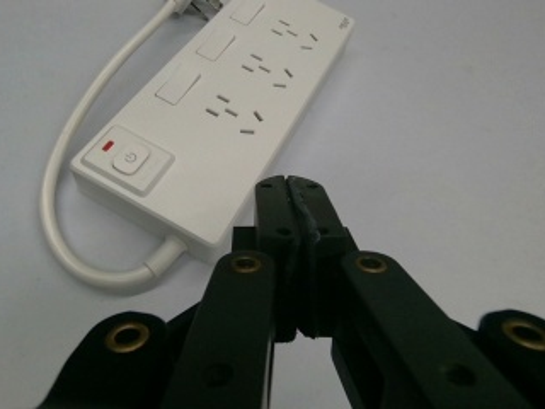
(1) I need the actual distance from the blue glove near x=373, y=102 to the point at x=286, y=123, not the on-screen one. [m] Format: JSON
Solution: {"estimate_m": null}
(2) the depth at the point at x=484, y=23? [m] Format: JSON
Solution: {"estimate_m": 0.364}
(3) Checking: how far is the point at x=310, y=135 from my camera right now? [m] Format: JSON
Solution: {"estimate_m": 0.249}
